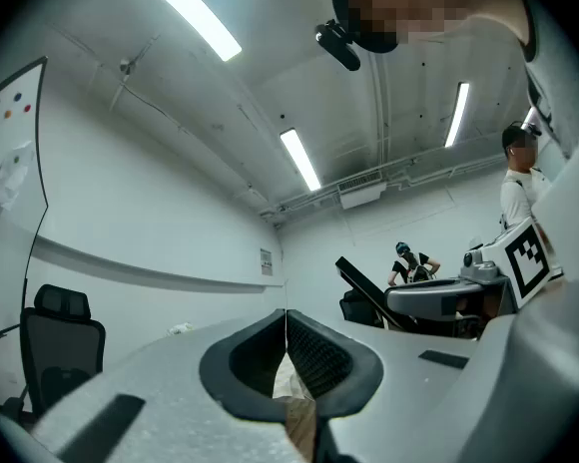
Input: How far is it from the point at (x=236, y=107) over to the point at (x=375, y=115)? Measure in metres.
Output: around 1.991 m
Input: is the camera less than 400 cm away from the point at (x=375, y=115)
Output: yes
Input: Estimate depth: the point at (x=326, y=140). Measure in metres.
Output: around 2.172 m
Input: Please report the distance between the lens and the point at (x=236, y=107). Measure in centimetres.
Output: around 151.5 cm
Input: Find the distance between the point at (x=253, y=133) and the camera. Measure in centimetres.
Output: around 188.4 cm
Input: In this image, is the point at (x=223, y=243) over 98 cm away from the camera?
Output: yes
